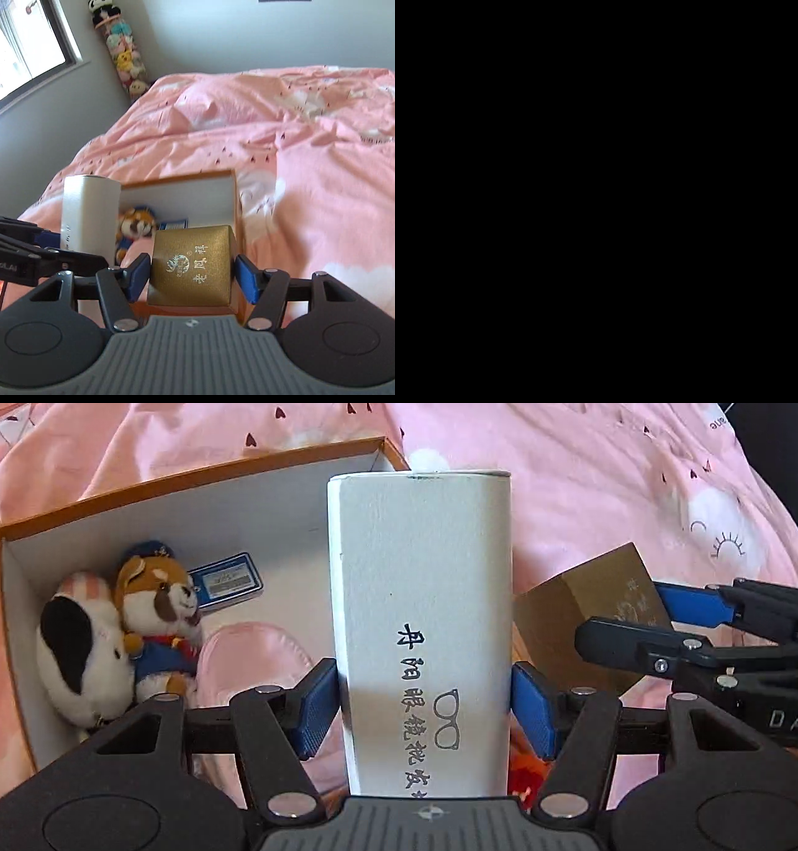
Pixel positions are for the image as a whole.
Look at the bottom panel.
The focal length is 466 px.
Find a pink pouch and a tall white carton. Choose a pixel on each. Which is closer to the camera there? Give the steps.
Pink pouch: at (247, 659), depth ≈ 27.3 cm
Tall white carton: at (422, 630), depth ≈ 11.2 cm
Depths: 11.2 < 27.3
Closer: tall white carton
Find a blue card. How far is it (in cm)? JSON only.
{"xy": [229, 579], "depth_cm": 35.3}
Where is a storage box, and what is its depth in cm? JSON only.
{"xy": [178, 493], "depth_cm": 27.4}
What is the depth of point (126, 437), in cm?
34.4
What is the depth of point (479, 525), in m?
0.113
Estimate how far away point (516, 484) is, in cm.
41.5
